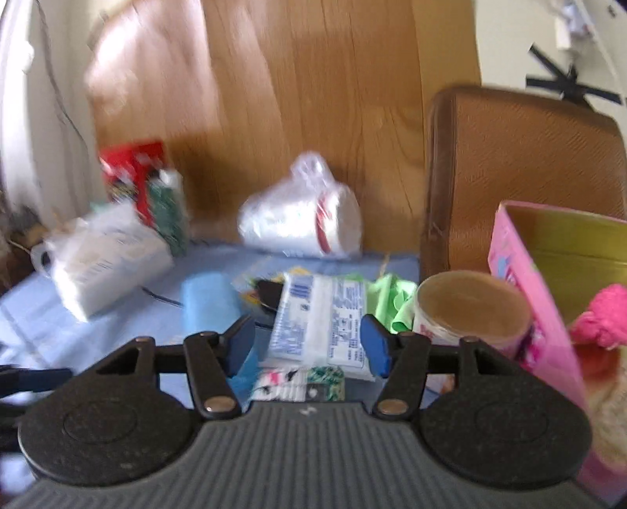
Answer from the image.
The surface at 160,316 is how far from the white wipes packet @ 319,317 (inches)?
around 7.0 in

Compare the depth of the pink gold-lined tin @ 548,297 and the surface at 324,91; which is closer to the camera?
the pink gold-lined tin @ 548,297

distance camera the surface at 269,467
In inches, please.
around 1.5 in

